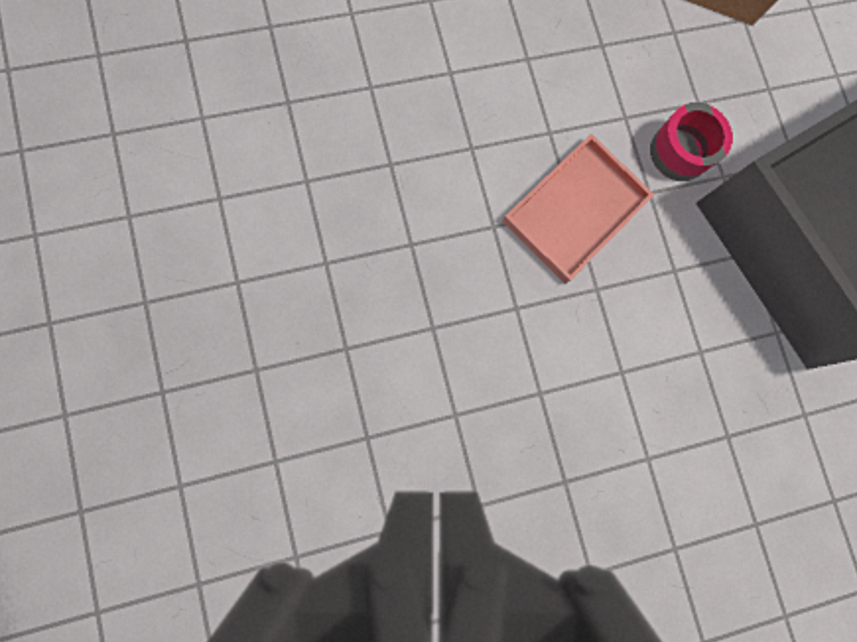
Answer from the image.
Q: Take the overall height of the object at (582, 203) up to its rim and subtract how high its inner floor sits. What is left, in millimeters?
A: 8
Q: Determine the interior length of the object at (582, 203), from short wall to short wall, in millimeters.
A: 68
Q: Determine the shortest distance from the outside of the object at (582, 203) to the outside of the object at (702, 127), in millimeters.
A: 18
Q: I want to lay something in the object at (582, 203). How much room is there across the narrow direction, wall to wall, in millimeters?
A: 46
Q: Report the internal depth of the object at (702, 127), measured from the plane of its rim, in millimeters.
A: 27
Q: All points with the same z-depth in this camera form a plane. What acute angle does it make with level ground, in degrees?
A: 12
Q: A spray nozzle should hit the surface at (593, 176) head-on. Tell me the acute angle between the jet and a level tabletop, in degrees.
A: 90
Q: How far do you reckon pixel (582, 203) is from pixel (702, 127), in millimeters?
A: 84
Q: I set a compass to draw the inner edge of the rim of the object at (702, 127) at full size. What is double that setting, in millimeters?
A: 28
